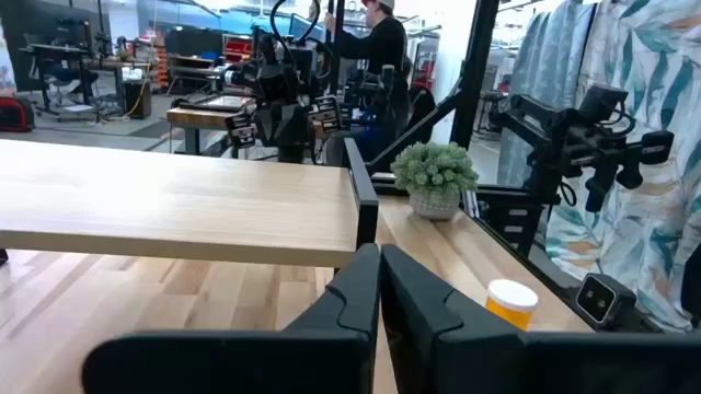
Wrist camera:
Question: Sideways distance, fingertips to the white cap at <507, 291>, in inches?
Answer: Right: 5.9in

